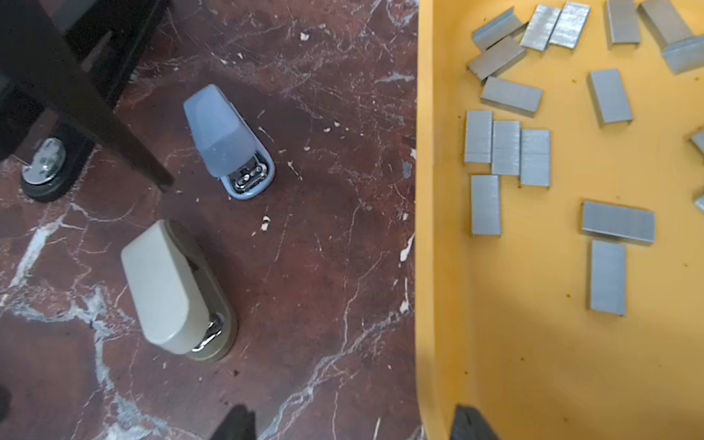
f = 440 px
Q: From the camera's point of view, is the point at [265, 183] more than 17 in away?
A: No.
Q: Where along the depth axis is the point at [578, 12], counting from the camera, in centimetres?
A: Approximately 22 cm.
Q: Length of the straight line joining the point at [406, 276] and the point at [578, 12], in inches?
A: Approximately 6 in.
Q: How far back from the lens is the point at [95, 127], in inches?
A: Approximately 5 in.
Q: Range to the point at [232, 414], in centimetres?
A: Approximately 9 cm.
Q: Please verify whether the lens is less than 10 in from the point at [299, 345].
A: Yes.
